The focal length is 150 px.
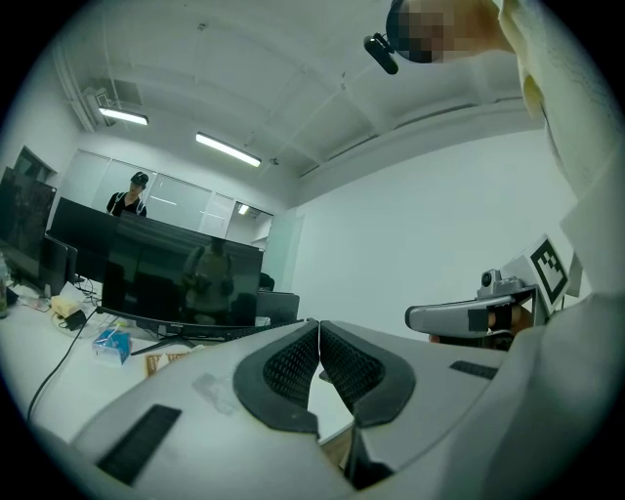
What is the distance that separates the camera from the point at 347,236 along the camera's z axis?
1.805m

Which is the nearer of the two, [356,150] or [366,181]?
[366,181]

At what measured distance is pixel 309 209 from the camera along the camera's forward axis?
2.637 m

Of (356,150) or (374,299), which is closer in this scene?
(374,299)

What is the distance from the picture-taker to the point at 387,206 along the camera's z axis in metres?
1.504

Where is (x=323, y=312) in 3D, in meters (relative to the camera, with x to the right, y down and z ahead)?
(0.114, 0.779, 1.726)

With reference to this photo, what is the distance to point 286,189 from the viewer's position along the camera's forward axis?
3409 mm

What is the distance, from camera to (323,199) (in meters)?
2.398

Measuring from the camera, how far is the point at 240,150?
2045 millimetres

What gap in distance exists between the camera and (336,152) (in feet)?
8.593

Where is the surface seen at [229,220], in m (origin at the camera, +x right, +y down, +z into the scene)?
(-1.675, -0.568, 2.665)

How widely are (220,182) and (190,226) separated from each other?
3.378 ft

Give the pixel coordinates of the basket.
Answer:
[159, 363]

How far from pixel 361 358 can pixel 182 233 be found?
25.62 inches

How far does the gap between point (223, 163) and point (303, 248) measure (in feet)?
7.964

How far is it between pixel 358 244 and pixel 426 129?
1.859 m

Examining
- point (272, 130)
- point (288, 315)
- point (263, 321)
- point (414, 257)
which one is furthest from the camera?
point (272, 130)

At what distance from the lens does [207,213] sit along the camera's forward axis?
238.8 cm
